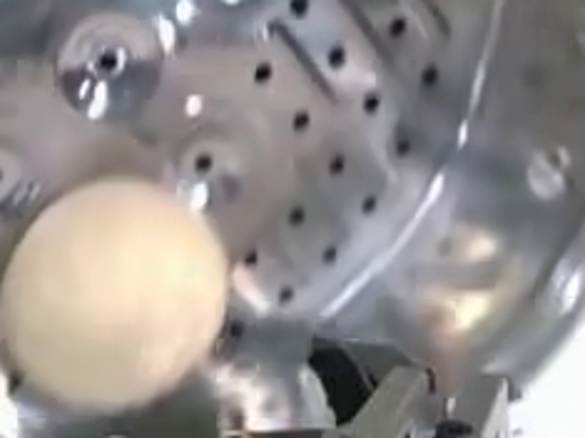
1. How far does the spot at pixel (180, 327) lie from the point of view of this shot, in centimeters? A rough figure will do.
About 25 cm.
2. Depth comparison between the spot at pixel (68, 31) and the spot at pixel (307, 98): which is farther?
The spot at pixel (307, 98).
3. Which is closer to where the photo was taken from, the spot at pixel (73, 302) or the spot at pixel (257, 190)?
The spot at pixel (73, 302).
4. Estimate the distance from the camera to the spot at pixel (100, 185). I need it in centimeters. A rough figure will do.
About 25 cm.
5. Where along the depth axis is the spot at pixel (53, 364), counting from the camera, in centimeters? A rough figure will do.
About 24 cm.
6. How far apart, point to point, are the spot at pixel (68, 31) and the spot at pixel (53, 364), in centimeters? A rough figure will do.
About 10 cm.
